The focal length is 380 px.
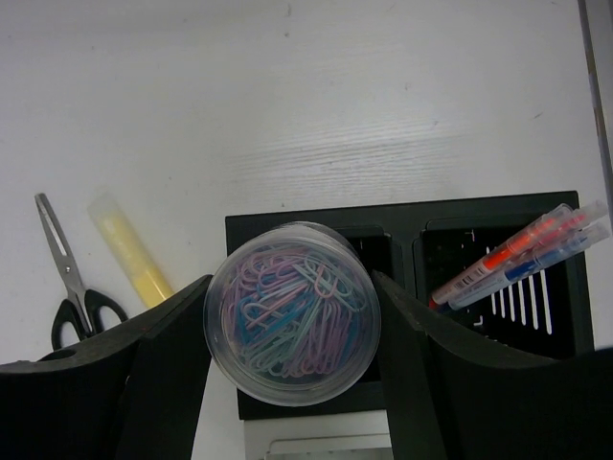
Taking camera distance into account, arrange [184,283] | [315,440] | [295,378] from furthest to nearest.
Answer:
1. [184,283]
2. [315,440]
3. [295,378]

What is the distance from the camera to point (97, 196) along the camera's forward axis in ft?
1.080

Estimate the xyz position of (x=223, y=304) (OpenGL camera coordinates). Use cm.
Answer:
(-3.0, -2.5, -13.5)

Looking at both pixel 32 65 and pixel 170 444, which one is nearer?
pixel 170 444

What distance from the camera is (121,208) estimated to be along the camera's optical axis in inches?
12.93

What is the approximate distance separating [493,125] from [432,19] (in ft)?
0.359

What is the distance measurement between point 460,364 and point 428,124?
30.3 centimetres

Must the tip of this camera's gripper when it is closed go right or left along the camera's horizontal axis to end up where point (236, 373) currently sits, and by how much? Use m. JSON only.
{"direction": "left", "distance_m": 0.020}

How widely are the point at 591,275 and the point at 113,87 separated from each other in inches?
17.78

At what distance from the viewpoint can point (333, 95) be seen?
33.3cm

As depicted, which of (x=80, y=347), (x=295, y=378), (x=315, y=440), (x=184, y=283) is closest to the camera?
(x=80, y=347)

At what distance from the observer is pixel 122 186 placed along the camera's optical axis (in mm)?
330

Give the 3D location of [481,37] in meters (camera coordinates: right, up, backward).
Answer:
(0.155, 0.174, -0.335)

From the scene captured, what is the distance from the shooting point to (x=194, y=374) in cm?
11.7

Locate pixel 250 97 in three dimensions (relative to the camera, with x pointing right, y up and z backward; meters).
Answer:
(-0.051, 0.120, -0.333)

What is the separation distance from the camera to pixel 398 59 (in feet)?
1.097

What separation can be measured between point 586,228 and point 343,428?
0.513 ft

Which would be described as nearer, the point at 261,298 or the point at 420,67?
the point at 261,298

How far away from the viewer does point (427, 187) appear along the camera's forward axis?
32.9 cm

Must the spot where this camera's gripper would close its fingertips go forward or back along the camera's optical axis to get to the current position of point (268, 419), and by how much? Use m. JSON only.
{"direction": "forward", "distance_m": 0.046}

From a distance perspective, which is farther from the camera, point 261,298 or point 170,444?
point 261,298

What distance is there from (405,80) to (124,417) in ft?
1.099

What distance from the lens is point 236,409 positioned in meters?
0.321

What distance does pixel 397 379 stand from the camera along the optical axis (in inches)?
4.25

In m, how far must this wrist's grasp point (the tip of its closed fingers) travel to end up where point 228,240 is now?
0.063

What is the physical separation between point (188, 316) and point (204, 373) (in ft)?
0.097

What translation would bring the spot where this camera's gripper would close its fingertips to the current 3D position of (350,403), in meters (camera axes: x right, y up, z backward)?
(0.027, -0.069, -0.046)
